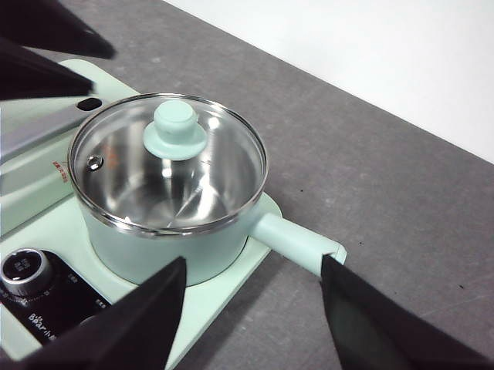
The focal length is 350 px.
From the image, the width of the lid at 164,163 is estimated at 154mm.
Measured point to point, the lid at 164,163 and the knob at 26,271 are 133mm apart.
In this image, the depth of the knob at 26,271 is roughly 269mm.
